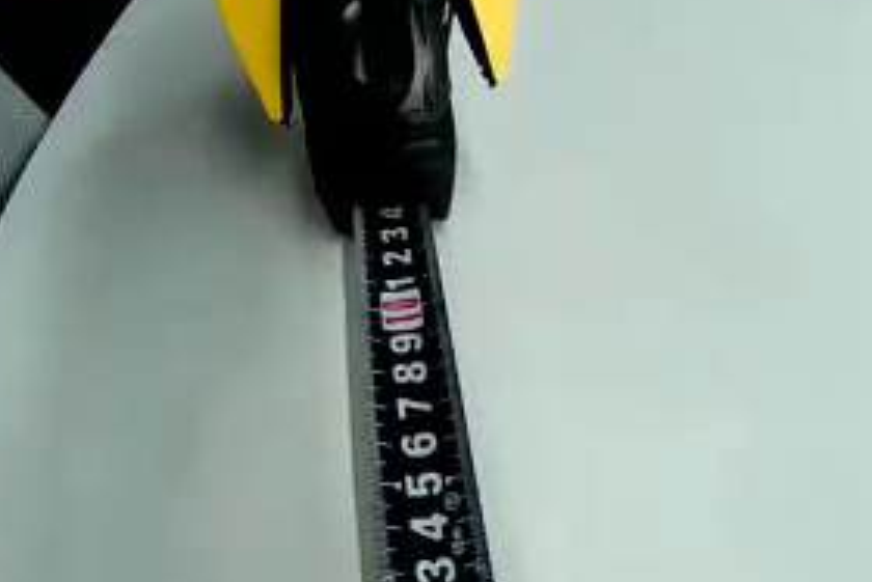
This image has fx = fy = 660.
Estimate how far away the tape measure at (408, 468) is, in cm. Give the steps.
Actual size: about 2.4 cm
Edge pixels: (367, 476), (472, 458)
Size in pixels = sqrt((472 - 367)^2 + (476 - 458)^2) = 107 px
Distance = focal length * actual size / size in pixels = 660 * 2.4 / 107 = 14.8 cm
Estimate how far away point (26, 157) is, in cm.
27.3
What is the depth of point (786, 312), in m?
0.178
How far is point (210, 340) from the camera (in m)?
0.184
